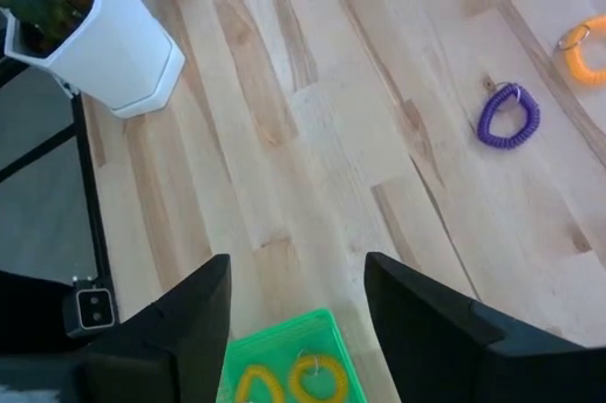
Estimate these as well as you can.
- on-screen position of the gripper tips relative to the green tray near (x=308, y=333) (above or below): above
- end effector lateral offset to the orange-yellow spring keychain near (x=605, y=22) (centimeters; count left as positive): -25.7
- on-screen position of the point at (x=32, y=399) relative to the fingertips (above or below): below
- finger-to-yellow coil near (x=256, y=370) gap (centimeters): 28.7
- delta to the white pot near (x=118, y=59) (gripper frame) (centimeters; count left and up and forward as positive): 16.8, 6.3, 33.1
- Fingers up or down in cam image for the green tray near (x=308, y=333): down
